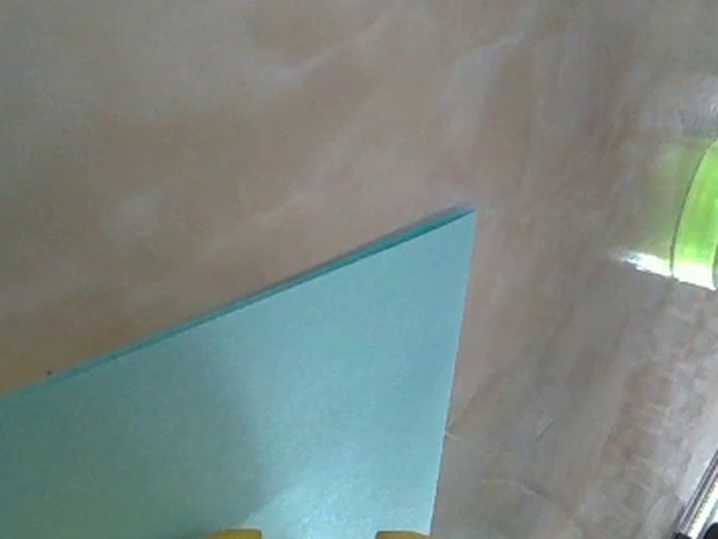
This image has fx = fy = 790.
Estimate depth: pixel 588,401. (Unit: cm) 22.1 centimetres.
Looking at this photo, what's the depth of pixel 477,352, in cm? 14.4 centimetres.
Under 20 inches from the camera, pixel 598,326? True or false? True.
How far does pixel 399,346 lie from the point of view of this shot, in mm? 115 millimetres.
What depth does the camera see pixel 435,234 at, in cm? 11.5 centimetres.
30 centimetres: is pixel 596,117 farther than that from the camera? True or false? False.
